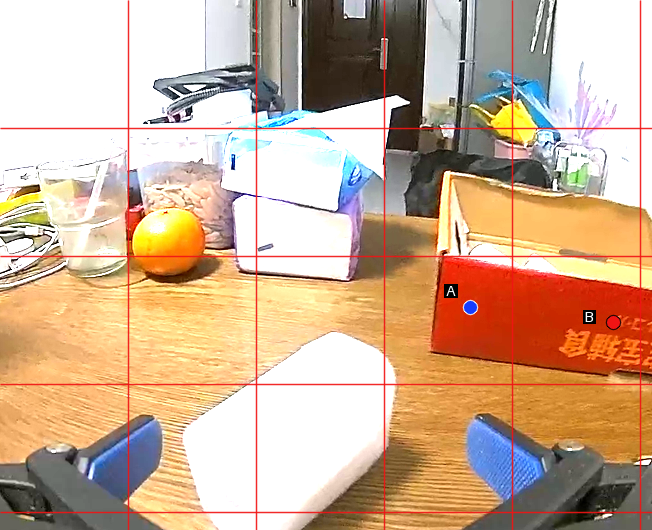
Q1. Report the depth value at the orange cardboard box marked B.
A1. 0.261 m

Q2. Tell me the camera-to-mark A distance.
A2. 0.284 m

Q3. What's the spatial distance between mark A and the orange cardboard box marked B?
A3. 0.095 m

